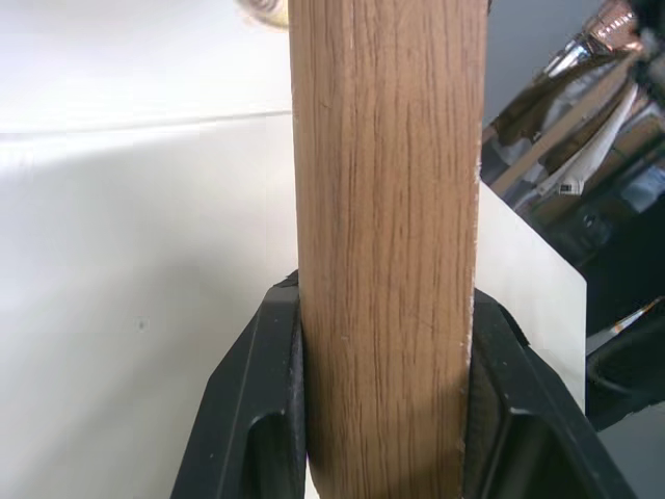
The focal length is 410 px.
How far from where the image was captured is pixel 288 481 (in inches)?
2.44

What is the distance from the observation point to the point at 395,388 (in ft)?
0.225

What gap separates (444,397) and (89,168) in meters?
0.219

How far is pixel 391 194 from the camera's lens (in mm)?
66

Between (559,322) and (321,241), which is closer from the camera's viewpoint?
(321,241)

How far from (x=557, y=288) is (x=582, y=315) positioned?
0.136 feet

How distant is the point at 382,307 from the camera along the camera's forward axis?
0.220 ft

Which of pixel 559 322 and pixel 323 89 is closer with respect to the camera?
pixel 323 89

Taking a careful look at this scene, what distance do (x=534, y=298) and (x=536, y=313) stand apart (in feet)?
0.081

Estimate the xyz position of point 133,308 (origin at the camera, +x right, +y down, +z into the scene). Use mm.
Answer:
(-88, 24, 182)

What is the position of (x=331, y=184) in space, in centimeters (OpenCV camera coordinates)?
(0.0, -1.1, 6.7)

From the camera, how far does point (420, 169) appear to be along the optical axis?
66mm

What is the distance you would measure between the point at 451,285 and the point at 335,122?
0.106ft

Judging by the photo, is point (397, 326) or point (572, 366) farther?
point (572, 366)

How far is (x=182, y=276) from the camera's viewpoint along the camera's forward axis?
0.679ft

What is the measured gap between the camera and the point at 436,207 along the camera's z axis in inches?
2.62

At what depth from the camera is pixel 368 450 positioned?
0.232 feet

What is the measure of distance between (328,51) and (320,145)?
1.5 centimetres

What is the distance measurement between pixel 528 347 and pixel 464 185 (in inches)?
1.15

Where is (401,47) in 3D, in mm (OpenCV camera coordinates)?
(11, -32, 64)

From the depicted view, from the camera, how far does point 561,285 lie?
0.509 meters
